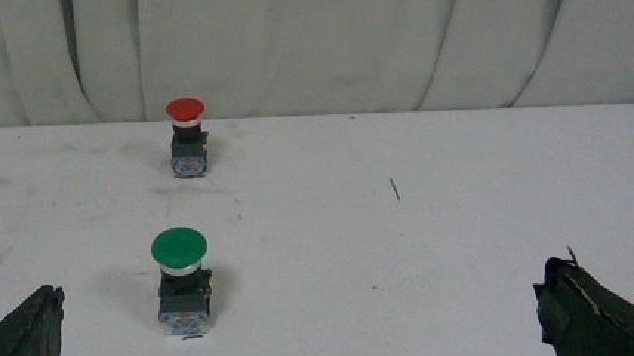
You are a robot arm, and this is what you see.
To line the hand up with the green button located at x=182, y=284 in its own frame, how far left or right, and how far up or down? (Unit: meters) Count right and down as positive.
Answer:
[-0.042, 0.206]
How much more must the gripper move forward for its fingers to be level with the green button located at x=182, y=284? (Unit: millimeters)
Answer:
227
